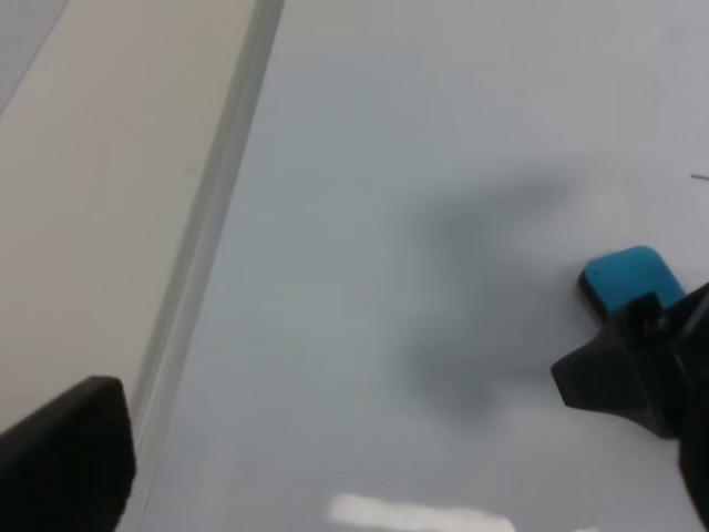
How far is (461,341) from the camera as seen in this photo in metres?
0.360

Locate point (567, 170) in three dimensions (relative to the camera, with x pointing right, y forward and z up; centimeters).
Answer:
(13.2, 43.0, 6.4)

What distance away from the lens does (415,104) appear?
459 millimetres

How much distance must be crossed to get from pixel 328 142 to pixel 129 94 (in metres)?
0.147

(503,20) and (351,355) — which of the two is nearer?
(351,355)

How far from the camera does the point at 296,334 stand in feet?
1.174

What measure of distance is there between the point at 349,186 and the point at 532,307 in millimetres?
134

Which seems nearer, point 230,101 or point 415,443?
point 415,443

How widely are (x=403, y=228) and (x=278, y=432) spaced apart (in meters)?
0.146

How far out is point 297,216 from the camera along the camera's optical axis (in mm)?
407

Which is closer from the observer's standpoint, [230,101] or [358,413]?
[358,413]

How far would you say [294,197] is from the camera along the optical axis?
41.5 centimetres

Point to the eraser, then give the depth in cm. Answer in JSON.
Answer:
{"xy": [630, 280], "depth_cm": 36.5}

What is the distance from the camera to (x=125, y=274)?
0.377 meters

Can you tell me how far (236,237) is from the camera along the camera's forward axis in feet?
1.298

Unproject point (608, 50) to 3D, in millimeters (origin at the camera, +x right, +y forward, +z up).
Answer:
(178, 488, 158)

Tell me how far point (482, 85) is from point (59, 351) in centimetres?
31.7

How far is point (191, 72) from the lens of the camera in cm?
48.6
